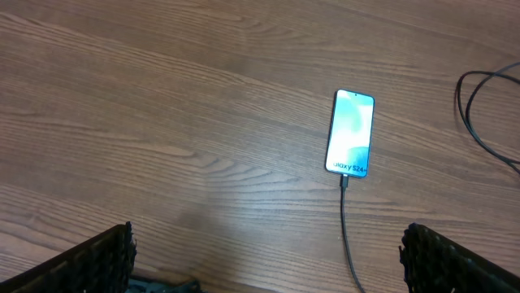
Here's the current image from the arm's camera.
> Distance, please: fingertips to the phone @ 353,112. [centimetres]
43.7cm
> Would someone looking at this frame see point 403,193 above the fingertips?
yes
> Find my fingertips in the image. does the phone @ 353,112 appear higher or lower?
higher
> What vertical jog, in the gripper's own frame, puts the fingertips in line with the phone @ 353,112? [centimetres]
down by 8.5cm
